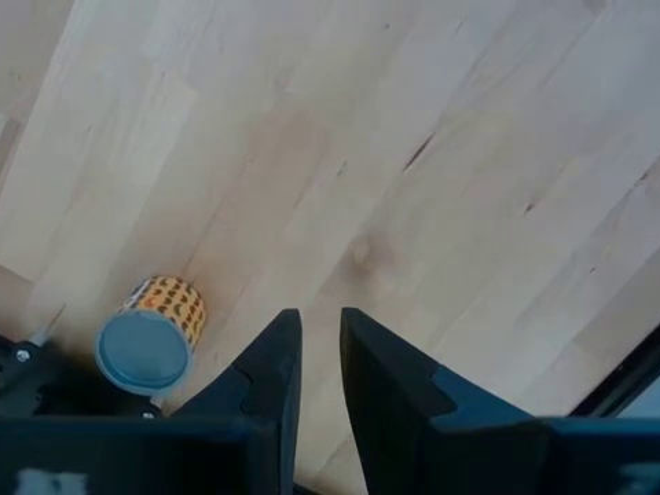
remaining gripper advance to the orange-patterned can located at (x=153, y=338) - 15.9 cm.
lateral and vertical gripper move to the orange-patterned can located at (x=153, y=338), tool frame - Left: 9.1 cm, down: 9.8 cm.
